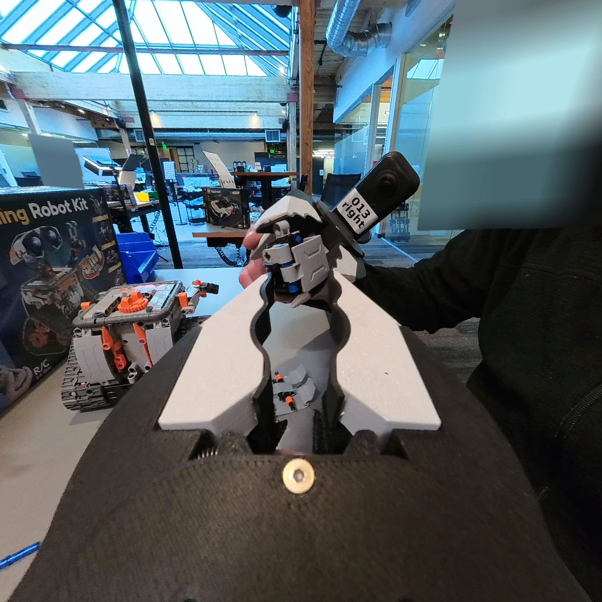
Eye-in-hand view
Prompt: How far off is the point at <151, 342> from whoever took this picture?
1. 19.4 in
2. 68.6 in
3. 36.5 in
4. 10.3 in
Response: 4

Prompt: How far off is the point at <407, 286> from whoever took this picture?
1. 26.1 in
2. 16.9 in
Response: 2

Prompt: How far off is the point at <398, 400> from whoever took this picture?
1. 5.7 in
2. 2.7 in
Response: 2

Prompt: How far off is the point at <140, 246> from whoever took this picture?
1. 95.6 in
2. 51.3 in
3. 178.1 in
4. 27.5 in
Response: 4

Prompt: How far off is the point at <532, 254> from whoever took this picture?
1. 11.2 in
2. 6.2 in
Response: 1

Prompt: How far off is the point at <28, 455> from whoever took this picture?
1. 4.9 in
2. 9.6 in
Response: 2

